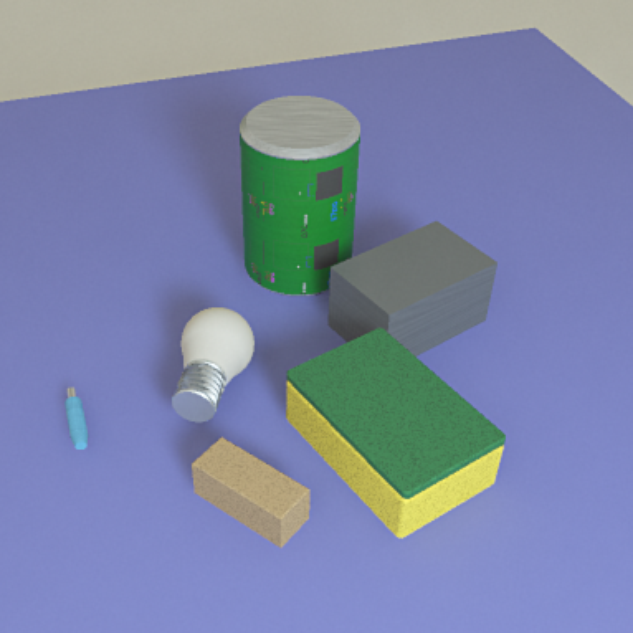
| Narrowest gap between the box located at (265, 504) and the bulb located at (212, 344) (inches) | 1 |
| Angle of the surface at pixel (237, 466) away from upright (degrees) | 90 |
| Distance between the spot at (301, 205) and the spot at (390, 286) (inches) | 3 |
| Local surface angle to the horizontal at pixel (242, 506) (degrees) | 89 |
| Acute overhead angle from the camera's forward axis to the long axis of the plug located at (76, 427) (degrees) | 19 |
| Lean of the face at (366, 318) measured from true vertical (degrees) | 0 |
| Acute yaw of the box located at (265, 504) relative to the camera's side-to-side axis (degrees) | 36 |
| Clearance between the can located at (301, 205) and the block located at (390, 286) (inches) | 1 |
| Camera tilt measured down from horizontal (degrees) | 40 |
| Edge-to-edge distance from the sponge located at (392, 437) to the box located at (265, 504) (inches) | 1 |
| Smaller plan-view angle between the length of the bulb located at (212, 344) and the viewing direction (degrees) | 9 |
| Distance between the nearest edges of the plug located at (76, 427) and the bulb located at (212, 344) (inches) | 2 |
